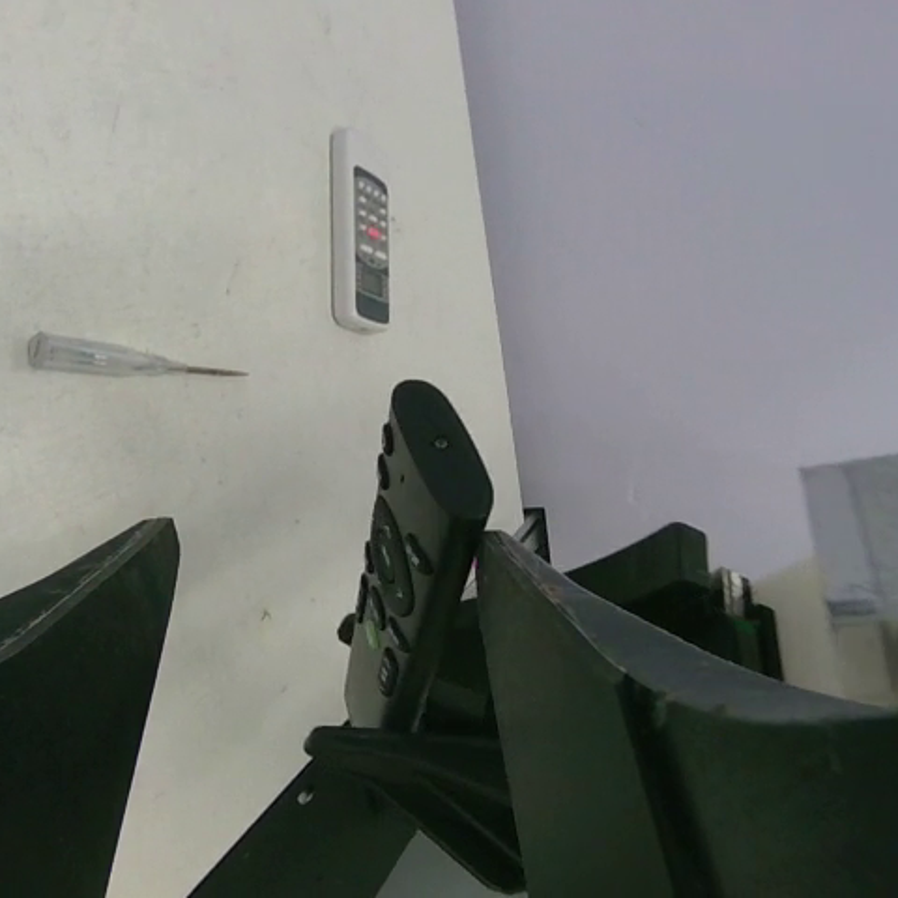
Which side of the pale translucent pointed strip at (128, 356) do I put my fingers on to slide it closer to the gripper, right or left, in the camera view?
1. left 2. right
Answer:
1
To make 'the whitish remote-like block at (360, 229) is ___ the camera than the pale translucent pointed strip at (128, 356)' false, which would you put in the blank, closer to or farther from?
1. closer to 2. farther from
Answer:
1
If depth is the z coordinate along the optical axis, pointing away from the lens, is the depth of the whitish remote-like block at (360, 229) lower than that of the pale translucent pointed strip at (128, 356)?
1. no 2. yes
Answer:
1
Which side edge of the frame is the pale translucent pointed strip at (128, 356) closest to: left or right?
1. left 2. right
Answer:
1
